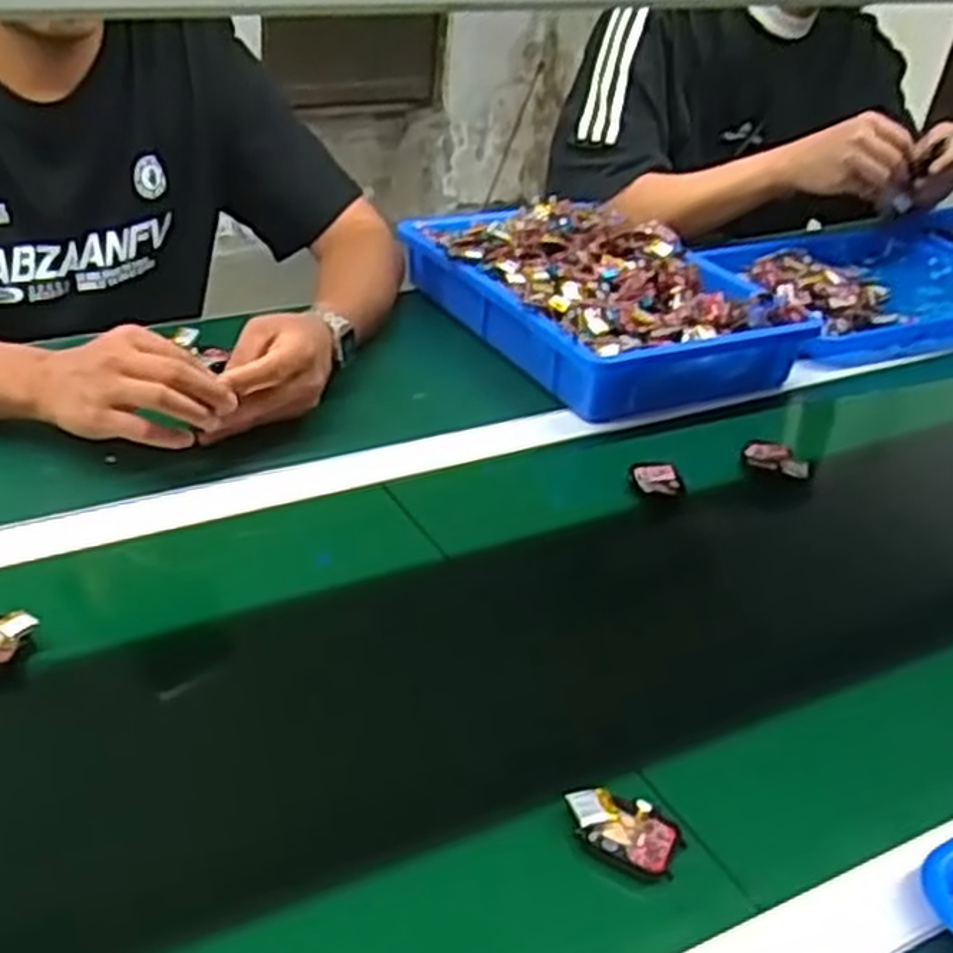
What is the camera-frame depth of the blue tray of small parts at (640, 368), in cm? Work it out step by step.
Edges: (398, 233), (820, 330)
Real size across the line of sight ≈ 41.8 cm
Size in the image = sqrt((820 - 398)^2 + (330 - 233)^2) = 433 px
Focal length ≈ 960 px
Depth = focal length * real size / size in the image = 960 * 41.8 / 433 = 92.7 cm
